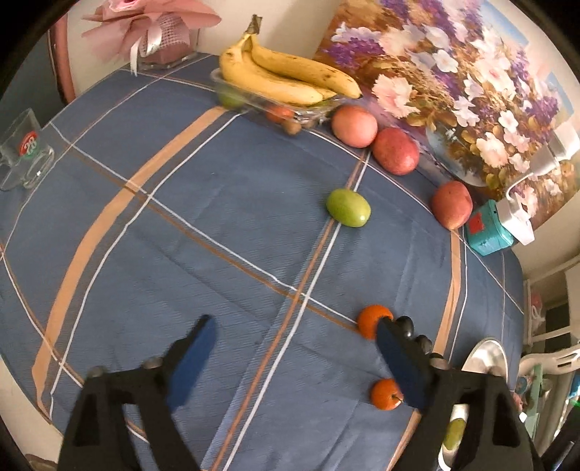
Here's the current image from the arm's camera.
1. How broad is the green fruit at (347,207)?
About 50mm.
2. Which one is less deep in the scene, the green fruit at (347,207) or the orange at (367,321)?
The orange.
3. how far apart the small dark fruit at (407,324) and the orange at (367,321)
About 56mm.
